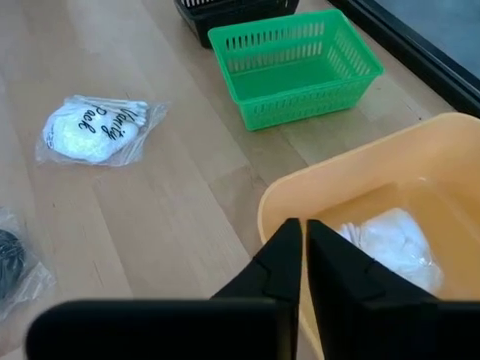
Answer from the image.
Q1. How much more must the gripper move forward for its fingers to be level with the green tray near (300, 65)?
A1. 0.325 meters

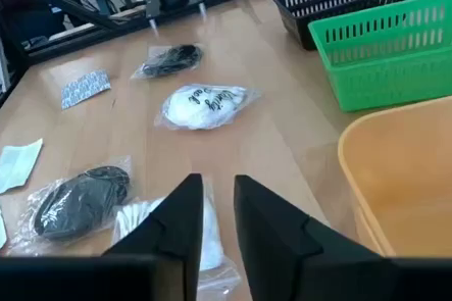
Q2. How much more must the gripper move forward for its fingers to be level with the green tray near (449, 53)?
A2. 0.176 meters

